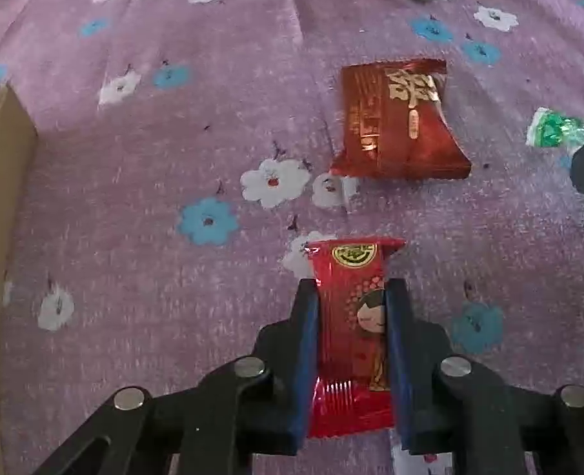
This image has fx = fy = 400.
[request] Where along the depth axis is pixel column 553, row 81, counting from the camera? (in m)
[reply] 0.169
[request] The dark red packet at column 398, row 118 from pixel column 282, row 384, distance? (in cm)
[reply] 10.8
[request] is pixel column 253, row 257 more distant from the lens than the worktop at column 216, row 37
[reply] No.
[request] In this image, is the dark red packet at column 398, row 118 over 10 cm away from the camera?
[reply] Yes.
